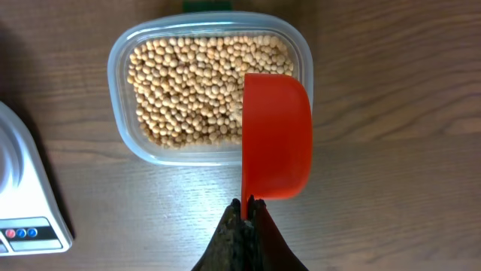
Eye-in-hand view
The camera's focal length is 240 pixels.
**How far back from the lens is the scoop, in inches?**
3.9

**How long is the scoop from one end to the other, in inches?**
2.1

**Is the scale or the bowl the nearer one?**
bowl

